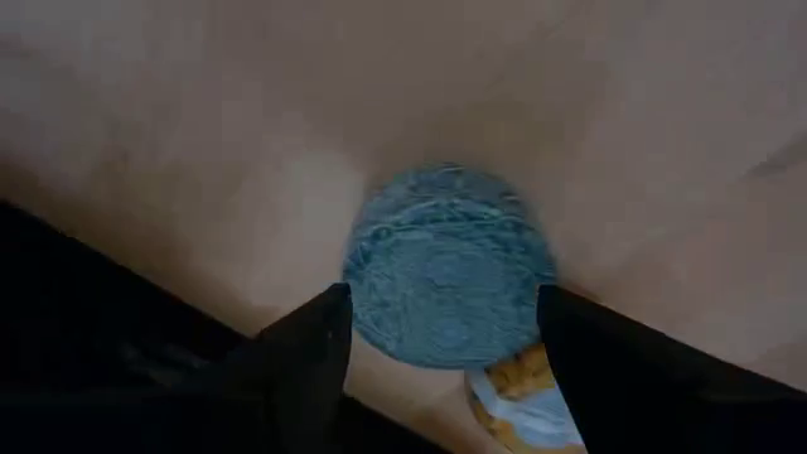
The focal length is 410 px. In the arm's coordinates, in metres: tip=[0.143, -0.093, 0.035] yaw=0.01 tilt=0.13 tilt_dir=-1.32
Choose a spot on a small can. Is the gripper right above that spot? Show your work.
Small can: pixel (449, 264)
Spot straight below the gripper: (441, 290)
Gap right in the image ≈ 0.002 m
Gap up in the image ≈ 0.008 m
Image right, in the arm's axes = (cos(yaw), sin(yaw)) = (cos(0.01), sin(0.01)) = (1.000, 0.010)
Image up, in the arm's axes = (-sin(yaw), cos(yaw)) = (-0.010, 1.000)
Move = gap right * image right + gap up * image up = 0.002 * (1.000, 0.010) + 0.008 * (-0.010, 1.000) = (0.002, 0.008) m
Target = tip + move = (0.143, -0.093) + (0.002, 0.008) = (0.145, -0.085) m
Length of the move = sqrt(0.002^2 + 0.008^2) = 0.008 m
Lined up (within 0.02 m)? 0.008 < 0.02, so yes
